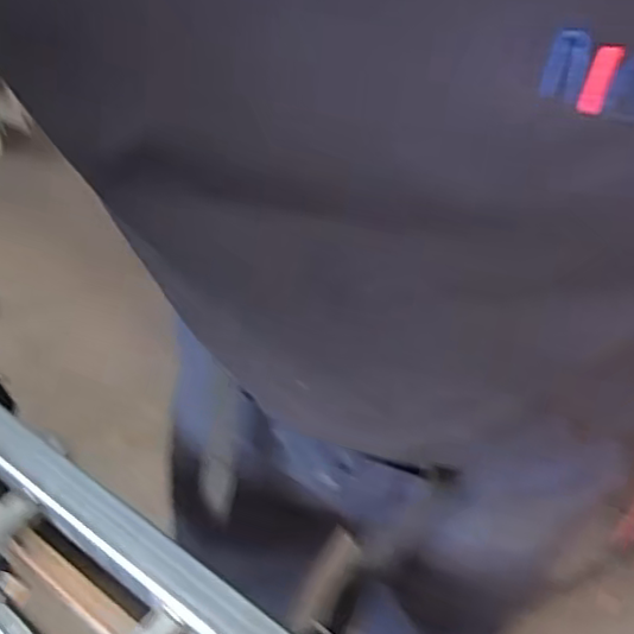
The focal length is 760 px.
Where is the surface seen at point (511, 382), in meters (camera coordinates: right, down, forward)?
(0.085, 0.031, 0.353)

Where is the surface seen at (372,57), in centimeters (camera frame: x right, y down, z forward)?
(1.6, -8.3, 26.5)

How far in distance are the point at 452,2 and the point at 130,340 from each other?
5.621ft

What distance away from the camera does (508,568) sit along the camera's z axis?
2.124 ft

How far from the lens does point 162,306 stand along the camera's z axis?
1.995 m

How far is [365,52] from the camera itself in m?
0.265

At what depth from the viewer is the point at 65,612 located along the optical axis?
134.8 cm

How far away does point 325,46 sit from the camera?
0.265m

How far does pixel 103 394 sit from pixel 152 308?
0.316 metres

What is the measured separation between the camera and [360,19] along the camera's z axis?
261mm

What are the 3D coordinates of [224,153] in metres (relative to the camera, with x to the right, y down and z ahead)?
(-0.034, -0.057, 0.277)

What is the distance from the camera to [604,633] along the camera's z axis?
1.451m

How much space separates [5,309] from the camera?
1.995m

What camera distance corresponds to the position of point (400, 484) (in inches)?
21.38
